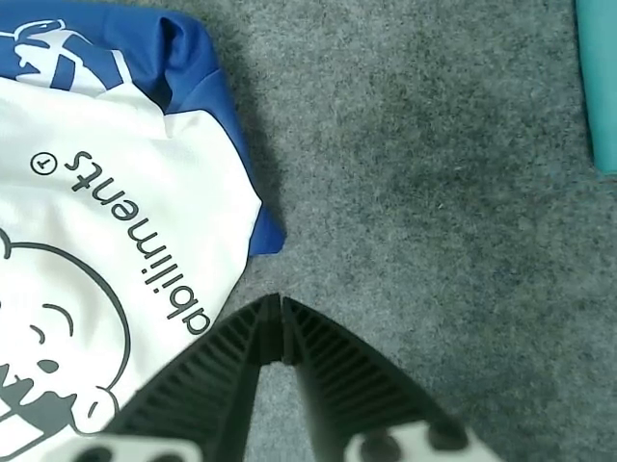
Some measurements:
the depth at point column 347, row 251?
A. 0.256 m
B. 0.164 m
A
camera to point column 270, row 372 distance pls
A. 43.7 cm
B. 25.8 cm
B
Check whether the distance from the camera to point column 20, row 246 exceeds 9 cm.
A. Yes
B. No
A
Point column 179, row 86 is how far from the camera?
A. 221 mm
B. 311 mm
A
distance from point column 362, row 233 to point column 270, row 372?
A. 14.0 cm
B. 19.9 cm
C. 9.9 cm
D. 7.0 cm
C
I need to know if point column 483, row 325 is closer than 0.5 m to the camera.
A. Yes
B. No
A
